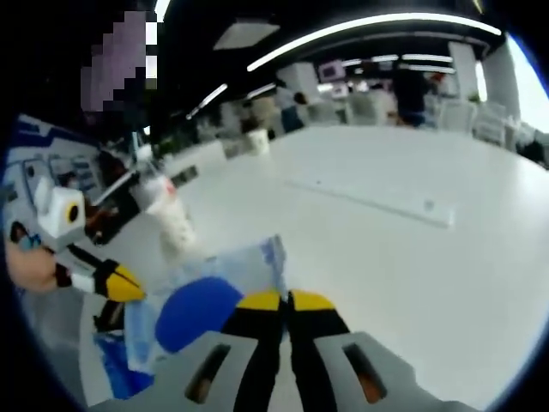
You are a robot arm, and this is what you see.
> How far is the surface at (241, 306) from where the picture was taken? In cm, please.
8.4
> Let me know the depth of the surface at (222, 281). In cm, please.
16.4
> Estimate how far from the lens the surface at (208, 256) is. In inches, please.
9.4
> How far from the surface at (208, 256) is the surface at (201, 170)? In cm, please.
187.4
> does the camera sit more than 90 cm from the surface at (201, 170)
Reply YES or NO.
YES
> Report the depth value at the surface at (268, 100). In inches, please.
144.2
